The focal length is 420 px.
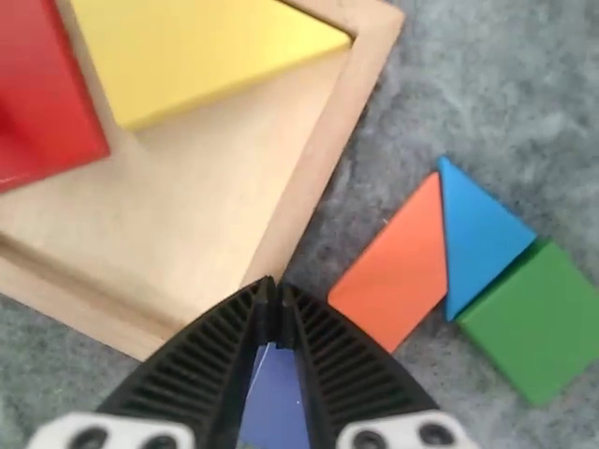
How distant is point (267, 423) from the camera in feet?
0.424

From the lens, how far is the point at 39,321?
138 mm

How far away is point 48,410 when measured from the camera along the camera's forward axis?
14.1cm

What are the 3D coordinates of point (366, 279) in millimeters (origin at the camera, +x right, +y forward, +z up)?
(17, 123, -16)

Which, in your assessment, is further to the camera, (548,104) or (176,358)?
(548,104)

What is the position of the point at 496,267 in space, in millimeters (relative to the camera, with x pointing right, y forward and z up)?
(53, 120, -12)

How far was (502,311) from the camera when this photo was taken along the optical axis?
0.395 ft

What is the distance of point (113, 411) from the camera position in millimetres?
76

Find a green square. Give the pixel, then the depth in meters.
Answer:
(529, 319), 0.120 meters

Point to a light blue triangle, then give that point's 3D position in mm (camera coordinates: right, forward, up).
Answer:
[477, 235], at (48, 119, -3)

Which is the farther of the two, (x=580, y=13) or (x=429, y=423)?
(x=580, y=13)

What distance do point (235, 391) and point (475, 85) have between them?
104 mm

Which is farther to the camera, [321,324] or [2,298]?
[2,298]

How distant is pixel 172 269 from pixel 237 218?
26mm

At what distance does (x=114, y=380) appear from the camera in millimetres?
139

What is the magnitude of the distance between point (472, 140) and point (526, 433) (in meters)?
0.094

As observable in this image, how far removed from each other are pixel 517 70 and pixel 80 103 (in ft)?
0.407

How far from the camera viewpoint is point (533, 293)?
0.120 metres

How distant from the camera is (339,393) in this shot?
8.4 cm
